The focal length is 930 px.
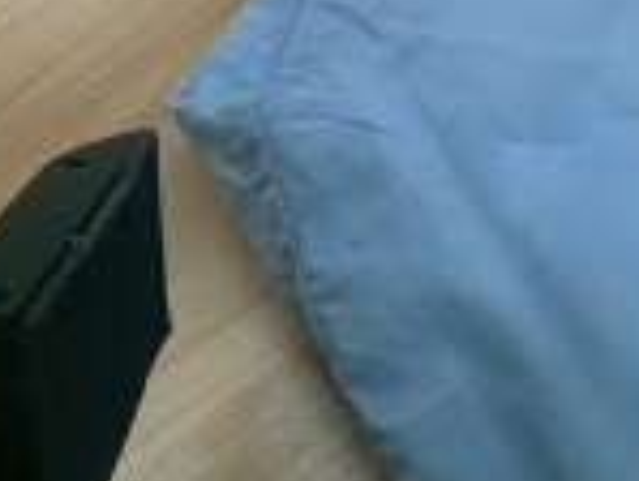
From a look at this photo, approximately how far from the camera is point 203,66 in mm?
145

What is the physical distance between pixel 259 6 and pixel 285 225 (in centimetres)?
4.7

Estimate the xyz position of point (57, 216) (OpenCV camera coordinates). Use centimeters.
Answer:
(-2.3, -0.2, 8.4)

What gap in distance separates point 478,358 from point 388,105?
0.111 ft

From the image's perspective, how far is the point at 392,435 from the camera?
116 mm

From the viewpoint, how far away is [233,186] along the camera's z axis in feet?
0.391

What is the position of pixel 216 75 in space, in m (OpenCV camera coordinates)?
(-0.015, -0.025, 0.140)

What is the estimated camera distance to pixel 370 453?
13.6 cm

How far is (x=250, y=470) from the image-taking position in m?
0.136

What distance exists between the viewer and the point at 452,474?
11.2cm

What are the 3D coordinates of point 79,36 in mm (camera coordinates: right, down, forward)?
(-44, -38, 172)

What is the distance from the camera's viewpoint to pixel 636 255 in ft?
0.385

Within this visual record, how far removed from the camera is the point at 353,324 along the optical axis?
0.381 ft

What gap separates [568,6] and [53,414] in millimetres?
117

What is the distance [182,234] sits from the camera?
15.3 cm
